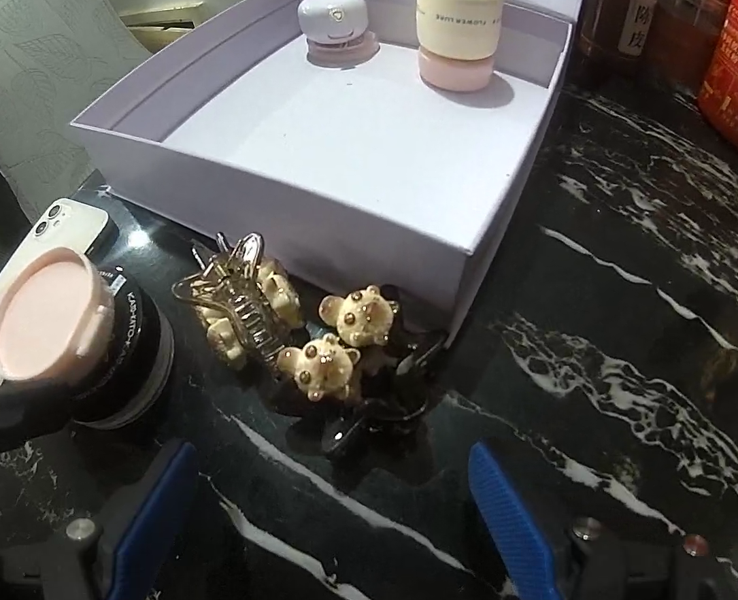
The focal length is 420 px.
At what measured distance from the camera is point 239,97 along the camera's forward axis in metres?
0.271

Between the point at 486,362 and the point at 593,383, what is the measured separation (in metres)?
0.047

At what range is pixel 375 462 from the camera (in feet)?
0.469

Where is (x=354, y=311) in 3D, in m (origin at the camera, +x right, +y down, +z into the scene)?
(-0.004, 0.004, 0.128)

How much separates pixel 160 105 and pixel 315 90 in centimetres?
10.8

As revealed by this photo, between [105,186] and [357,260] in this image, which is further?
[105,186]

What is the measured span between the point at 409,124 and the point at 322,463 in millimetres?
196

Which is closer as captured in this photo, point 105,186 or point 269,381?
point 269,381

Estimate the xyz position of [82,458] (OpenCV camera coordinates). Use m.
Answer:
(-0.126, 0.069, 0.145)

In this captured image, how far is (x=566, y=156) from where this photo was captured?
0.226 meters

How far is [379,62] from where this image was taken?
0.921ft

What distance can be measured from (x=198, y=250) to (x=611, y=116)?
0.292 m

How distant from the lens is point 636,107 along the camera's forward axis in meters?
0.263

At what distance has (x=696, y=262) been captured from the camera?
182mm

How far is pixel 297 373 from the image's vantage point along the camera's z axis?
12.4 cm

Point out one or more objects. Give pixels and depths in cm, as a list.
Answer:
- open lavender box (337, 199): 12.8 cm

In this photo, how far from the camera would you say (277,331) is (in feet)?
0.478

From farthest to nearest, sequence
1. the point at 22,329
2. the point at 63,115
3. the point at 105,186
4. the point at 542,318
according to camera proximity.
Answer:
1. the point at 63,115
2. the point at 105,186
3. the point at 542,318
4. the point at 22,329
